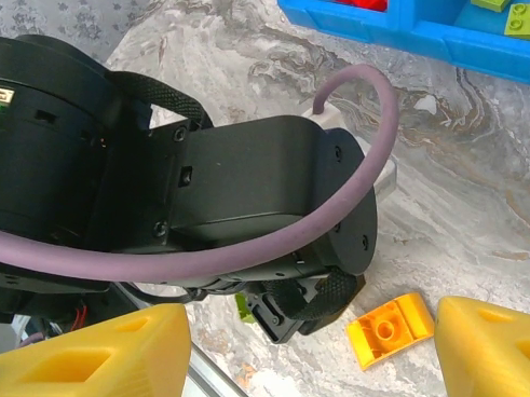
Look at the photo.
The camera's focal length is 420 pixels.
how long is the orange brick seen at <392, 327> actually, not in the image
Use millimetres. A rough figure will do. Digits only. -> 61
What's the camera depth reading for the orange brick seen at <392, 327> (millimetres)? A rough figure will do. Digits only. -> 293
